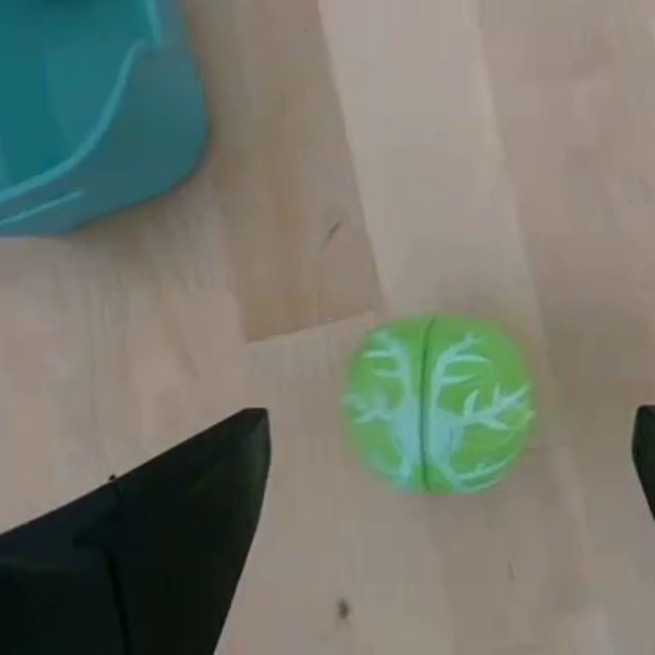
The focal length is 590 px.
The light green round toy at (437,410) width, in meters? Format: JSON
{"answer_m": 0.049}
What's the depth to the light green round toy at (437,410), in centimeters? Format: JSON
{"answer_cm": 14.8}
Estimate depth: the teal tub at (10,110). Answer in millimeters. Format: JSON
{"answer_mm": 212}
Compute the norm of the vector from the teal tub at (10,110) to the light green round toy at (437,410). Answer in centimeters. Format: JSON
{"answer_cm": 19.1}
